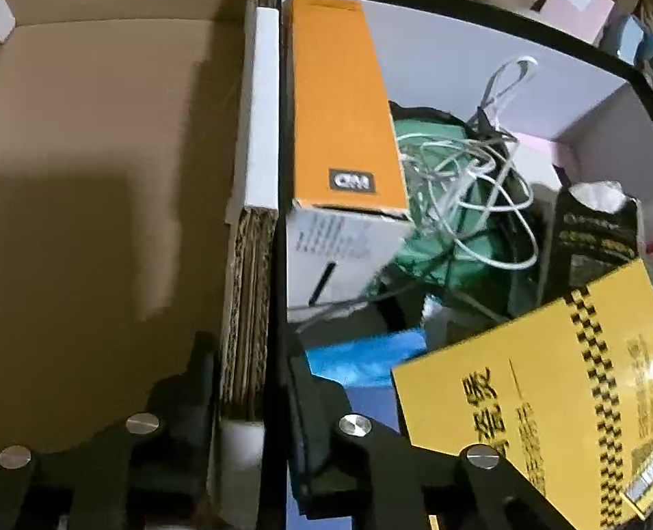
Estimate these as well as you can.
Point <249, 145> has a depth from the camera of 0.110 m.
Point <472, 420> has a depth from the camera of 0.152 m.
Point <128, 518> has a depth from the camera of 0.053 m.
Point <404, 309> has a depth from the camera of 0.198 m.
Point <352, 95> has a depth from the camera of 0.150 m.
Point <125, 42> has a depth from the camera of 0.190 m.
